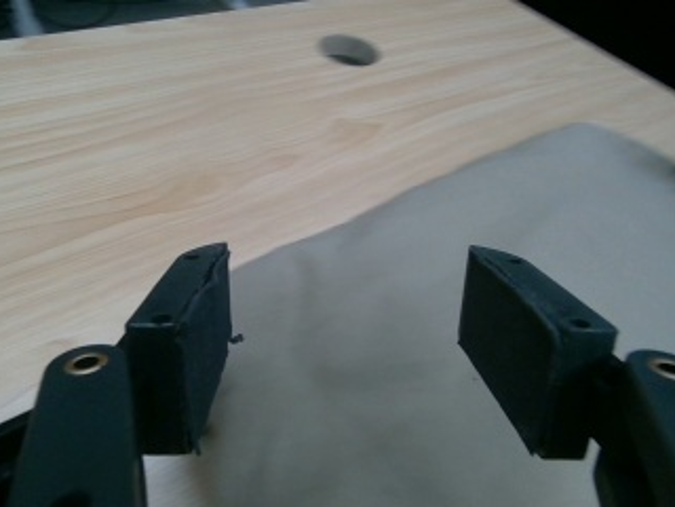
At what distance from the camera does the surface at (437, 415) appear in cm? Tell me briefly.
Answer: Estimated at 18 centimetres.
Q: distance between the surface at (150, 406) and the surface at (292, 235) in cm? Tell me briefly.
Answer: Around 16 centimetres.
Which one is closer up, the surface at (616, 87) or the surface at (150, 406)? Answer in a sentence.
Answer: It's the surface at (150, 406).
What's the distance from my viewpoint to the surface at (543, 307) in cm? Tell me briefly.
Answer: Close to 8 centimetres.
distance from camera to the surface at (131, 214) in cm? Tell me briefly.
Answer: 22 centimetres.
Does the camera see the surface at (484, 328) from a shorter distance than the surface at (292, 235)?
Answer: Yep
